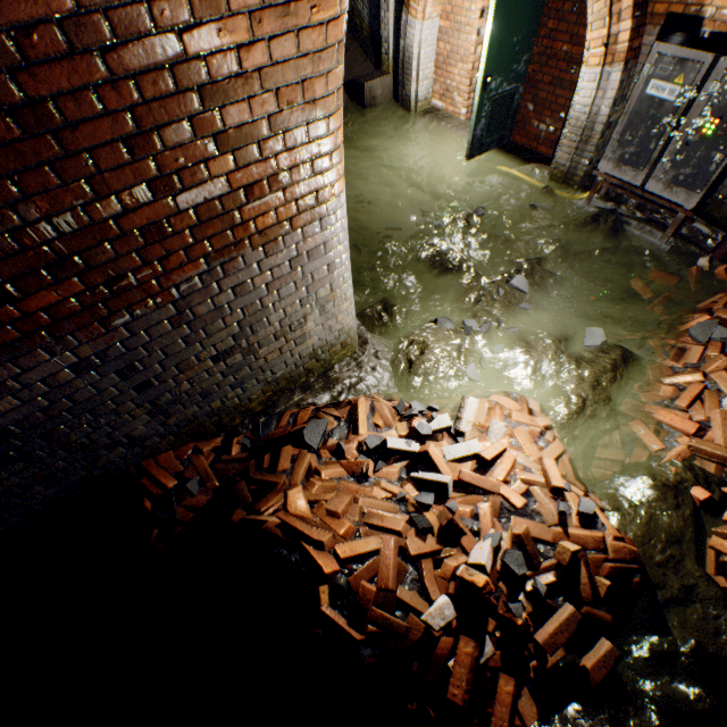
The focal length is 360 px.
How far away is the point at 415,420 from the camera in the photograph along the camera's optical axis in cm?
325

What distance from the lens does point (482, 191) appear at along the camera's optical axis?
606cm

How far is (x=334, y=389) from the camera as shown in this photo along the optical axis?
12.0 feet

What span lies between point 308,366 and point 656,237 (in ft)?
15.8

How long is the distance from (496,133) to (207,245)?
5963mm

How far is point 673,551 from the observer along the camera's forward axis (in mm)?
2674

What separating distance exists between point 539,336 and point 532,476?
64.1 inches

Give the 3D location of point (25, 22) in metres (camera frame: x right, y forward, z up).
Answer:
(-0.98, 1.06, 0.99)

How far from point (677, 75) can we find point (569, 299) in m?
2.39

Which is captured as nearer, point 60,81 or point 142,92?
point 60,81

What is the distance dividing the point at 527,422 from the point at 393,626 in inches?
80.1

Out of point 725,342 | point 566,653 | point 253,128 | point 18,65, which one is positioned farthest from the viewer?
point 725,342

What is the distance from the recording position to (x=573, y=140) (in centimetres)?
505

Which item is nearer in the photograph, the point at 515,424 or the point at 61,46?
the point at 61,46

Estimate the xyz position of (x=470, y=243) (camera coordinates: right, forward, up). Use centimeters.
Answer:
(147, 496, 164)

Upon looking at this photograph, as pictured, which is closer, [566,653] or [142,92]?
[142,92]

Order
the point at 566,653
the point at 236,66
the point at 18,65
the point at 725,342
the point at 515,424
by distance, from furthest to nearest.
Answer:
the point at 725,342 → the point at 515,424 → the point at 566,653 → the point at 236,66 → the point at 18,65

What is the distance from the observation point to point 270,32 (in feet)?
4.75

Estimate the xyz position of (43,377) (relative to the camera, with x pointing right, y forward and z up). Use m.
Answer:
(-1.70, 1.93, -0.08)

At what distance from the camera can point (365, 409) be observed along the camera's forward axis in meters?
3.23

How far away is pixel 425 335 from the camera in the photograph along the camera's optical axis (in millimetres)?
3752

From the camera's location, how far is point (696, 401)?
3332 mm

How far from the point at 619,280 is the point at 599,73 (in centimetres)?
251
